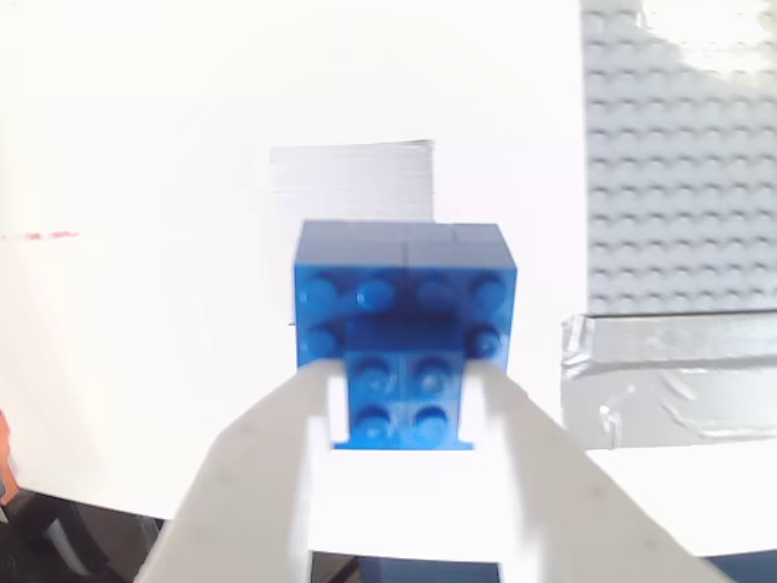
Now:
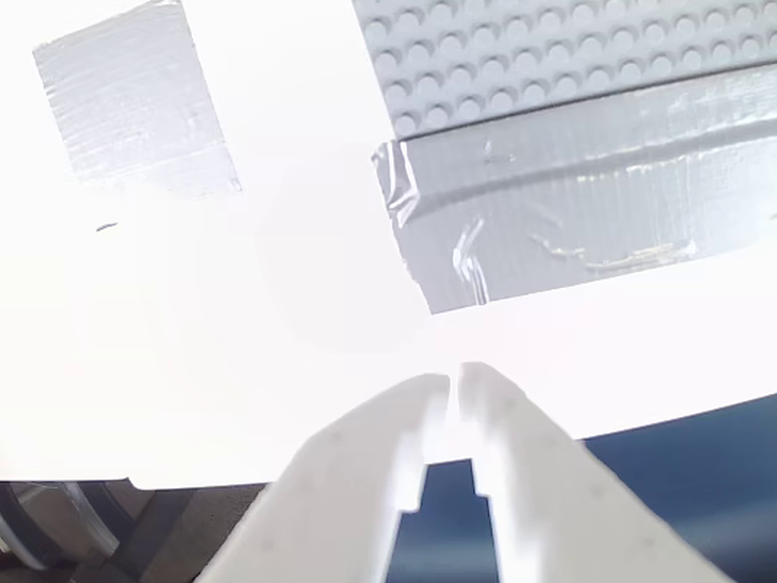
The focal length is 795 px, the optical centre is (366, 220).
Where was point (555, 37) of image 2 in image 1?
[735, 261]
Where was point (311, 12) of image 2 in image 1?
[548, 195]
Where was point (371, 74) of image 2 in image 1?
[582, 259]
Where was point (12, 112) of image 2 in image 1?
[227, 198]
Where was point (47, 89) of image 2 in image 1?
[272, 189]
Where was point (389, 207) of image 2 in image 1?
[564, 363]
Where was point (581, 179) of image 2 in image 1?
[719, 370]
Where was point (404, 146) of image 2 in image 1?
[592, 321]
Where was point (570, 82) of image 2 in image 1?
[734, 297]
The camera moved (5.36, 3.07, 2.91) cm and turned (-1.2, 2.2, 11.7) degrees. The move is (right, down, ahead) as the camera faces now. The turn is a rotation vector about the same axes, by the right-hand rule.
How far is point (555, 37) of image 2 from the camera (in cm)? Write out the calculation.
In image 1: (735, 261)
Lens distortion: too large to triangulate
Depth by eye ~ 18.1 cm
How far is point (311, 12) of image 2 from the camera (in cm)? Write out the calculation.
In image 1: (548, 195)
Lens distortion: too large to triangulate
Depth by eye ~ 18.9 cm
